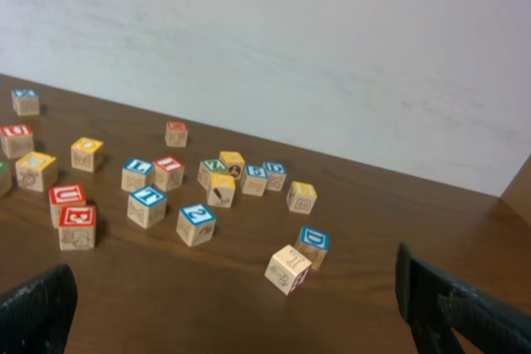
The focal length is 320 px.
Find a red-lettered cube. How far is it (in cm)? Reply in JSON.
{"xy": [77, 220], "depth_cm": 29.1}
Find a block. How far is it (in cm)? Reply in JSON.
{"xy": [289, 265], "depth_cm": 30.8}
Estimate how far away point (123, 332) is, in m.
0.246
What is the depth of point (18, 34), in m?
0.566
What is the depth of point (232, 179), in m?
0.409
